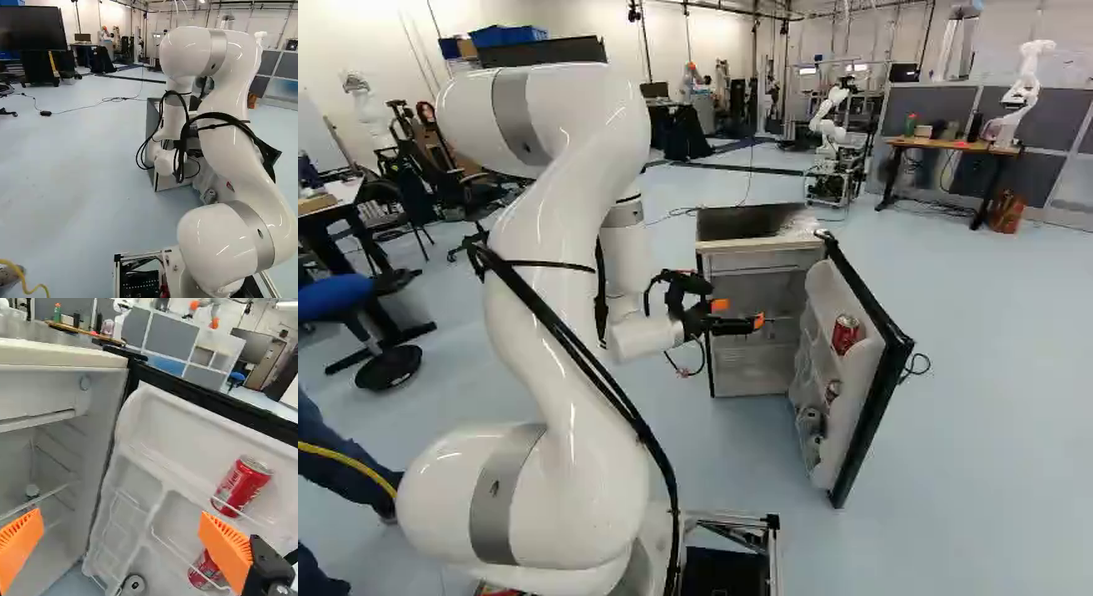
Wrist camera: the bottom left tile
1. I want the one farther from the camera, the red can seen at (243, 485) or the spot at pixel (157, 545). Tell me briefly.
The spot at pixel (157, 545), it's more distant.
2. What's the distance from my viewpoint to the spot at pixel (47, 584) in cm? A rough figure will do. Tell me briefly.
Approximately 58 cm.
3. What distance is the spot at pixel (93, 373) from the camera at in cm? A rough figure will do. Tell me briefly.
50 cm or so.
4. distance from camera to the spot at pixel (211, 580) in cm? A rough figure will do. Tell me briefly.
Approximately 40 cm.
5. So how far away from us is the spot at pixel (290, 396) in this picture in cm? A rough figure will do. Tell me briefly.
About 777 cm from the camera.
